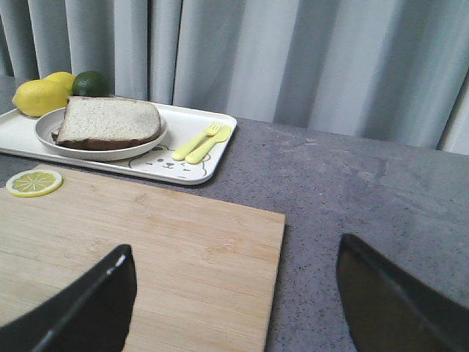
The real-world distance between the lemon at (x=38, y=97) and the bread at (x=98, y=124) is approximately 16.7 cm.
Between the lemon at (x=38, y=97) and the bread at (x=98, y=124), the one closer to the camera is the bread.
